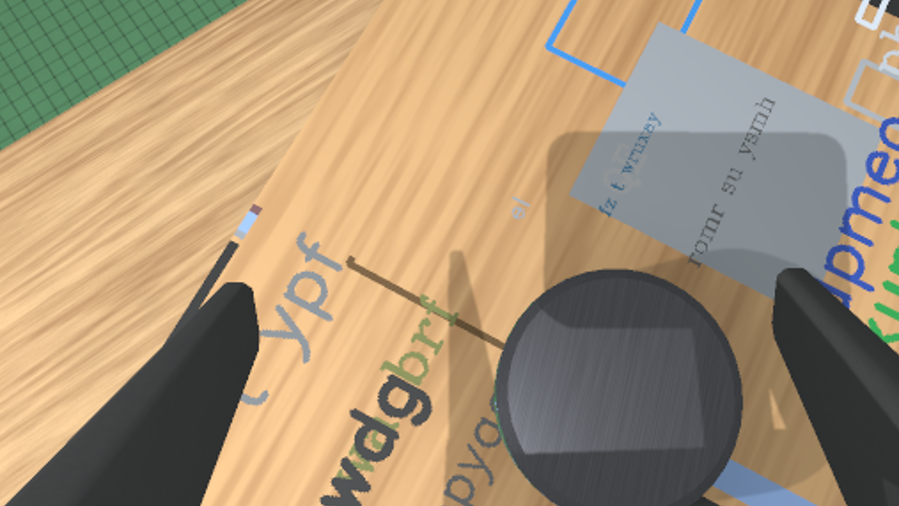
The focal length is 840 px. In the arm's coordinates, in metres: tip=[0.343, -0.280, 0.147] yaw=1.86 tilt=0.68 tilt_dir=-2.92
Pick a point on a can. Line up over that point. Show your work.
Can: at (619, 396)
Going straight down, the gripper lands at: (491, 376)
Gap right in the image ≈ 0.042 m
Gap up in the image ≈ -0.009 m
Image right, in the arm's axes = (cos(yaw), sin(yaw)) = (cos(1.86), sin(1.86)) = (-0.285, 0.958)
Image up, in the arm's axes = (-sin(yaw), cos(yaw)) = (-0.958, -0.285)
Move = gap right * image right + gap up * image up = 0.042 * (-0.285, 0.958) + (-0.009) * (-0.958, -0.285) = (-0.003, 0.043) m
Target = tip + move = (0.343, -0.280) + (-0.003, 0.043) = (0.340, -0.237) m
Length of the move = sqrt((-0.003)^2 + 0.043^2) = 0.043 m
Already lined up (within 0.02 m)? 0.043 >= 0.02, so no
